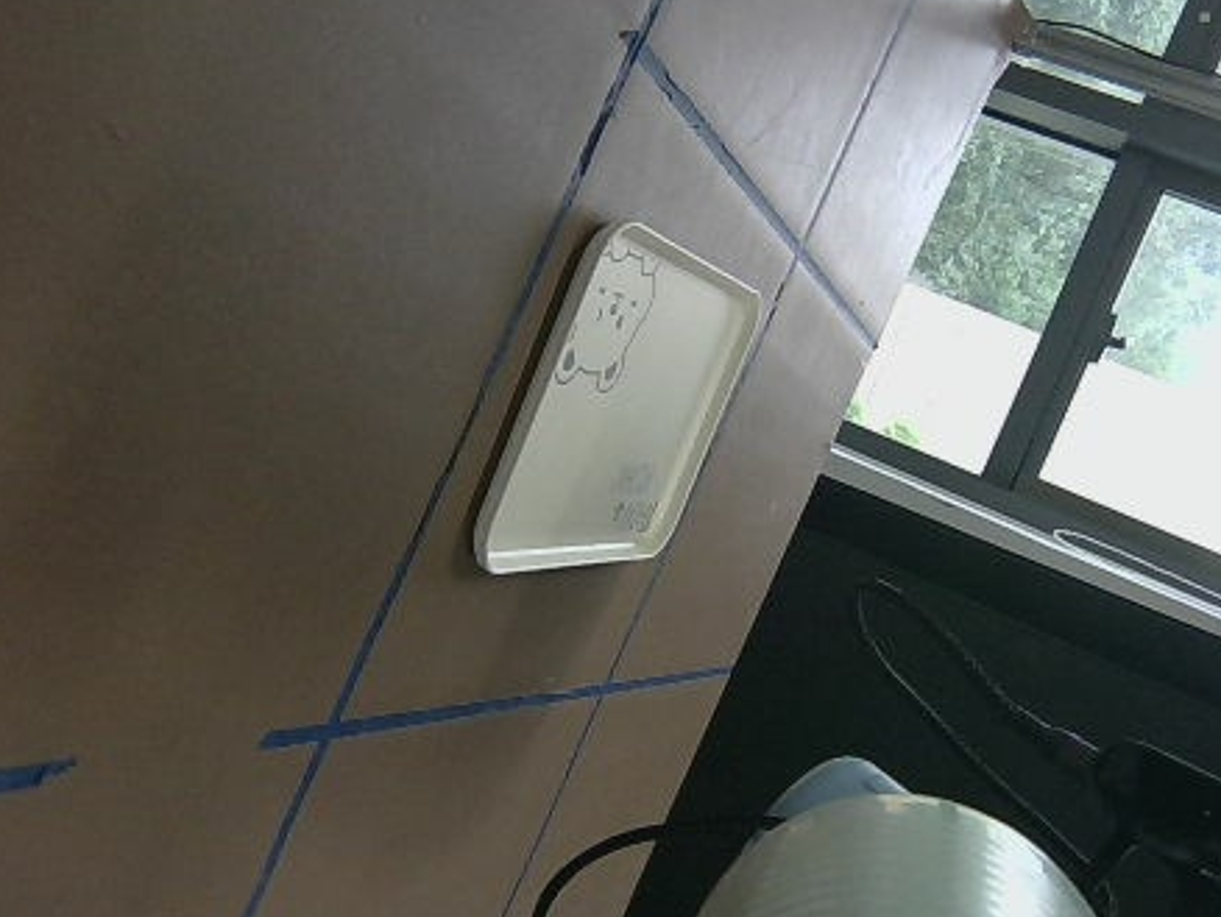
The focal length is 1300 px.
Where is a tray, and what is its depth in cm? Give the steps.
Position in the image: (648, 349)
Opposite edges: (557, 566), (687, 252)
Size in pixels = √((687 − 557)² + (566 − 252)²) = 340 px
Actual size ≈ 22.3 cm
Depth = focal length × actual size / size in pixels = 1300 × 22.3 / 340 = 85.3 cm
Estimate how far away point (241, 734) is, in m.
0.603
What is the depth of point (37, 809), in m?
0.494
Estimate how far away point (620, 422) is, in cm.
86.6
